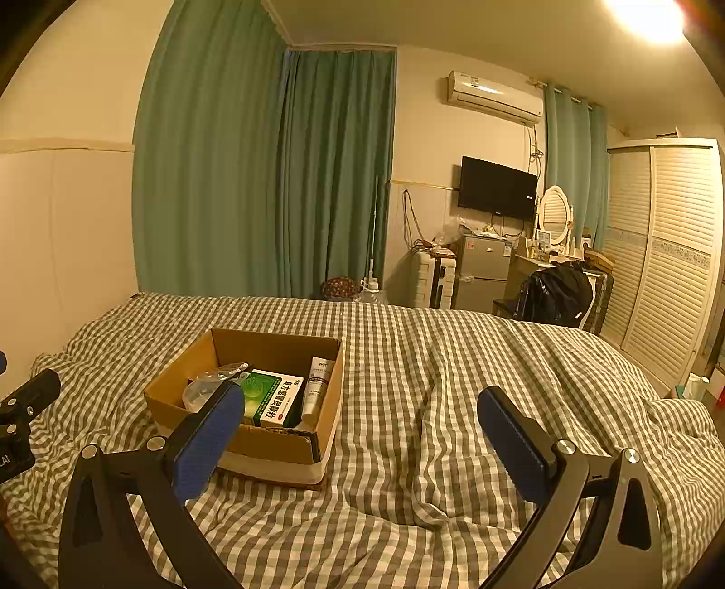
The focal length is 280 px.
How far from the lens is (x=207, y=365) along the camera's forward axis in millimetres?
390

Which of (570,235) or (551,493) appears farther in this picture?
(570,235)

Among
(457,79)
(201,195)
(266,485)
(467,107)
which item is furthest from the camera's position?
(467,107)

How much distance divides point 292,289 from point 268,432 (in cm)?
231.1

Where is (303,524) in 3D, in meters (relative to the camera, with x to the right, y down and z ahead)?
(-0.060, 0.225, 0.215)

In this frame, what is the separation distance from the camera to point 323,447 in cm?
26.1

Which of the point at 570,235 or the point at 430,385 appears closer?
the point at 430,385

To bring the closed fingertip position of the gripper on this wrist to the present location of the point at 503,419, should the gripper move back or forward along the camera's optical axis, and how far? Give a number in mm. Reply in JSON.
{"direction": "back", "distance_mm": 46}

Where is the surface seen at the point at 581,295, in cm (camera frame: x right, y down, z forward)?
(109.6, -4.5, 108.8)

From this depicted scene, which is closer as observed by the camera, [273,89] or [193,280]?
[193,280]

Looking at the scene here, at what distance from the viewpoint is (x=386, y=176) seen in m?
2.105

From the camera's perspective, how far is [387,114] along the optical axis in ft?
6.334

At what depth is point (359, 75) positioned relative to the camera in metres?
1.835

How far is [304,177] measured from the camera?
2145 mm

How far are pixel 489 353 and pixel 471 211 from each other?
76.01 inches

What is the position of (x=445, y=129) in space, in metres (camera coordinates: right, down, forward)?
(0.695, -1.457, 1.936)

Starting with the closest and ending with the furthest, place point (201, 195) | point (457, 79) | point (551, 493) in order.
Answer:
point (551, 493)
point (201, 195)
point (457, 79)

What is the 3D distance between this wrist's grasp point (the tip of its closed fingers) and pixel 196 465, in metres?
0.084

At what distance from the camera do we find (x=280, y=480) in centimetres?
25.9

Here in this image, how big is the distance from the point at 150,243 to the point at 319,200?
1.642 m

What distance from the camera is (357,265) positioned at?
242.6 centimetres

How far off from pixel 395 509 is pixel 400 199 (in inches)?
87.24

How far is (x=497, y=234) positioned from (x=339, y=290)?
1.371m

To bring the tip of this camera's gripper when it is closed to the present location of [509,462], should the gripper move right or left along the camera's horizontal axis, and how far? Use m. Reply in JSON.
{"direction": "right", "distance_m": 0.049}

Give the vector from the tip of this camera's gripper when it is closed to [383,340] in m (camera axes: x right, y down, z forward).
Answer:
(0.043, 0.040, 0.449)

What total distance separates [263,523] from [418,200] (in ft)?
7.489

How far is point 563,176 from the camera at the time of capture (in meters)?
1.888
